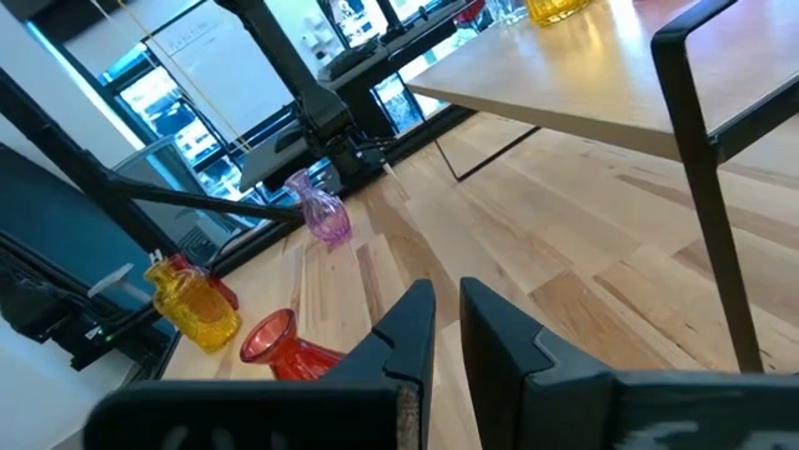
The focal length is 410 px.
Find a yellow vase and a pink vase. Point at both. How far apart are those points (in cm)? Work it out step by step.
Yellow vase: at (187, 300), depth ≈ 50.6 cm
Pink vase: at (326, 216), depth ≈ 58.2 cm
Gap across the image ≈ 19.2 cm
Depth gap = 58.2 − 50.6 = 7.6 cm
Total distance = √(gap across the image² + depth gap²) = √(19.2² + 7.6²) = 20.6 cm
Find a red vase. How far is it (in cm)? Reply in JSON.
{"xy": [297, 360], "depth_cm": 26.6}
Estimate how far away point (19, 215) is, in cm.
258.3
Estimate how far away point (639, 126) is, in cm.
14.4
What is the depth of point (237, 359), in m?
0.476
